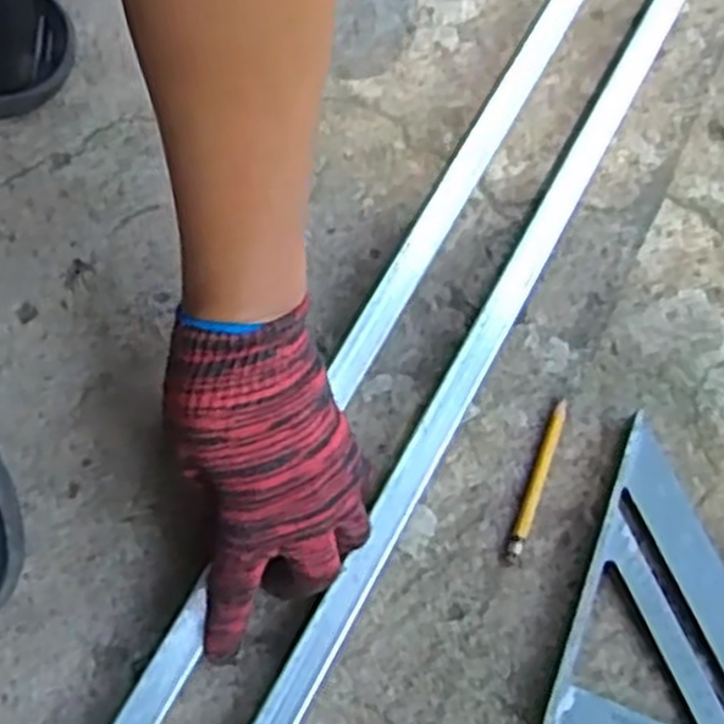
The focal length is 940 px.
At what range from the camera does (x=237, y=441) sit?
43.3 centimetres

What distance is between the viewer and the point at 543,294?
56.3 centimetres

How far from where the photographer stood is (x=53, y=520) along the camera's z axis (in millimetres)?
505

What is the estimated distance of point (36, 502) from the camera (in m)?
0.508

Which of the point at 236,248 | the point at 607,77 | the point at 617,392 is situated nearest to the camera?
the point at 236,248

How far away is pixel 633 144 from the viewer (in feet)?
1.987

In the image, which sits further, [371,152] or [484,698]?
[371,152]

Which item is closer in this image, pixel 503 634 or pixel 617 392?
pixel 503 634

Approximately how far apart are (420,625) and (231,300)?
0.202m

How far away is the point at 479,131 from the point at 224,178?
0.262 meters

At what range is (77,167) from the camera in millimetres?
586

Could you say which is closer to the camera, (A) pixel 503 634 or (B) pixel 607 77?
(A) pixel 503 634

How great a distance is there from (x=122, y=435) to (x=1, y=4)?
290 mm

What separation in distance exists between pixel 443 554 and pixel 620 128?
29.5 centimetres

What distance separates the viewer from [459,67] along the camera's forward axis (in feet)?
2.045

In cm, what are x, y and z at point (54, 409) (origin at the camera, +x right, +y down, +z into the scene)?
(-17.4, 2.7, 52.9)

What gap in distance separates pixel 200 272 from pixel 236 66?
104 millimetres

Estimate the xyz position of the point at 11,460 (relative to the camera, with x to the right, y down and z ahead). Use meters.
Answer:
(-0.192, 0.054, 0.515)

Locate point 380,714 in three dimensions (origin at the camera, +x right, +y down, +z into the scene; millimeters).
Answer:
(9, 178, 477)

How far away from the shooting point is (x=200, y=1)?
323 mm

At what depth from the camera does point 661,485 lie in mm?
513

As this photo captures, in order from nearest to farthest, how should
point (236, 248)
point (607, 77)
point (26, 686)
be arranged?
1. point (236, 248)
2. point (26, 686)
3. point (607, 77)

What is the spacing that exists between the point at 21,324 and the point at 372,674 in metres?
0.280
